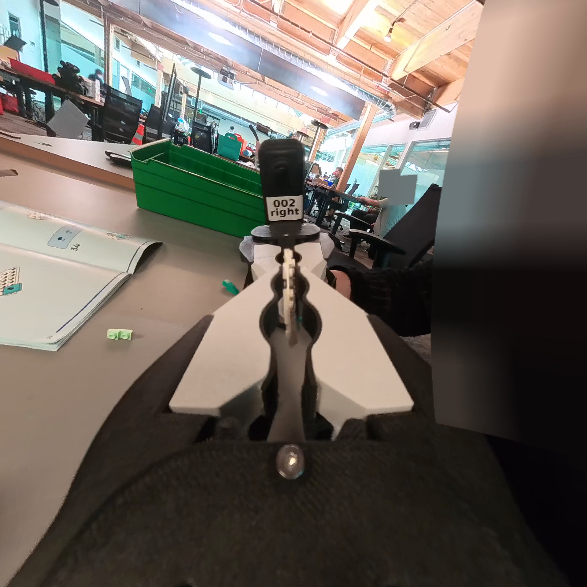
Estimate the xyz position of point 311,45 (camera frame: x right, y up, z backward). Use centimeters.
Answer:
(34.4, 484.5, -481.5)

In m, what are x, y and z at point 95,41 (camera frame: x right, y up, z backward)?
(-3.907, 4.982, -4.861)

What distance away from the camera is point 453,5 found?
132.86 inches

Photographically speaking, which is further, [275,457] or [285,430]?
[285,430]

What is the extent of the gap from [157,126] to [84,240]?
5.504m

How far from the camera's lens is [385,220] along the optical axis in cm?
417.1

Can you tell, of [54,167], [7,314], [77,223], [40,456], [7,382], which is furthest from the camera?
[54,167]

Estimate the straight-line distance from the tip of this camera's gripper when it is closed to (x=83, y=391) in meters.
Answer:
0.155

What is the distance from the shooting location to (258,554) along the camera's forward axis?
0.039m

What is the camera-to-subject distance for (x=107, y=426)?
6.0 centimetres

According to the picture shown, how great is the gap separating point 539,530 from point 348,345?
28.0 centimetres

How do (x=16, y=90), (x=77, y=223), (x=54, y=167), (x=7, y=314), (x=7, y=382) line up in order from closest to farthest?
(x=7, y=382), (x=7, y=314), (x=77, y=223), (x=54, y=167), (x=16, y=90)

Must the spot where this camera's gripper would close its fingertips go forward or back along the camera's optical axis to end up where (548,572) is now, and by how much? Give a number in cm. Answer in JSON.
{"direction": "back", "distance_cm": 11.2}

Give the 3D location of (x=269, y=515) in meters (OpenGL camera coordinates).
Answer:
(-0.004, -0.039, -0.043)

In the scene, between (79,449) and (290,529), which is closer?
(290,529)

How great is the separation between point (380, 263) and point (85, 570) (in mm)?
1056

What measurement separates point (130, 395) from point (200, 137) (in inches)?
182.90

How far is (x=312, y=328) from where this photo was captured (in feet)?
0.338

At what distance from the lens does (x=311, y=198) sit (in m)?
4.731

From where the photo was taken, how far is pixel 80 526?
45 millimetres

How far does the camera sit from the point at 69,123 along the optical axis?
3.167m

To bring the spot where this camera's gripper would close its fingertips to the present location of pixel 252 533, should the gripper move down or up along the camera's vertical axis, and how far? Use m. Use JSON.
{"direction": "down", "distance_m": 0.055}

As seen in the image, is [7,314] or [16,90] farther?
[16,90]

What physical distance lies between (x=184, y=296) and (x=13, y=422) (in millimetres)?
168

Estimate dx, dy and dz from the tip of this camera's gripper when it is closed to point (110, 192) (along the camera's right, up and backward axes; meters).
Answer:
(-0.382, 0.196, -0.362)

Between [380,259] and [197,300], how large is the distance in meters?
0.875

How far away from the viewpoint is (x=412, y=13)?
3.768 metres
